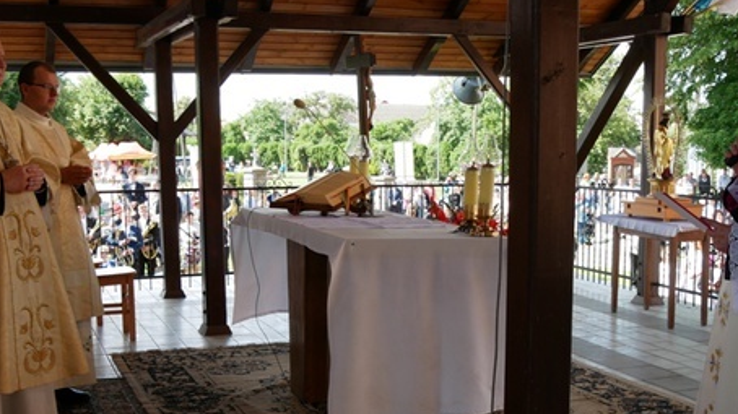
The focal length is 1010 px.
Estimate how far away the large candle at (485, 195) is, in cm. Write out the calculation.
Edge pixels: (487, 163), (485, 221)
True size: about 28.6 cm
Size in the image = sqrt((487 - 485)^2 + (221 - 163)^2) = 58 px
Distance from the camera = focal length * true size / size in the image = 1010 * 28.6 / 58 = 498.0 cm
